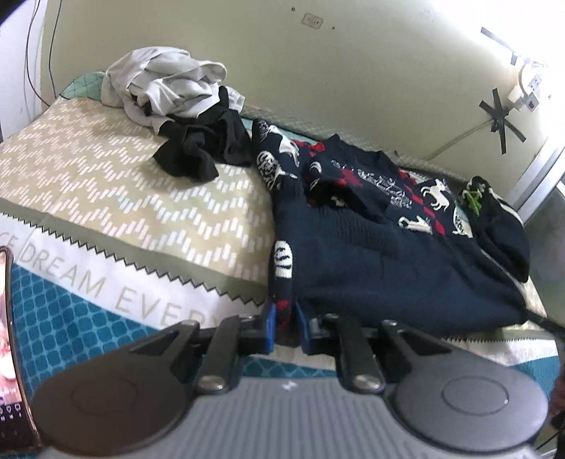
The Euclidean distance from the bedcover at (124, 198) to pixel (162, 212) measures 1.8 inches.
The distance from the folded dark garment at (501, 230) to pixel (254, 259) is 19.6 inches.
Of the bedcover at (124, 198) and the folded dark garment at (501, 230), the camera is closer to the bedcover.
